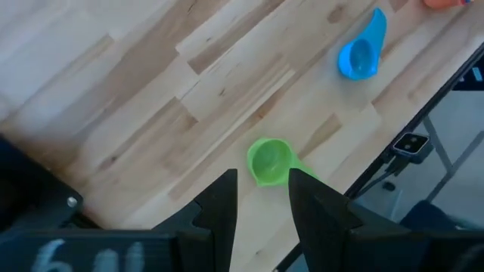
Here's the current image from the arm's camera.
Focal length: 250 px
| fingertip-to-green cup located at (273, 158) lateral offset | right by 3.3 cm |
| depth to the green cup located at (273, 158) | 36.4 cm |
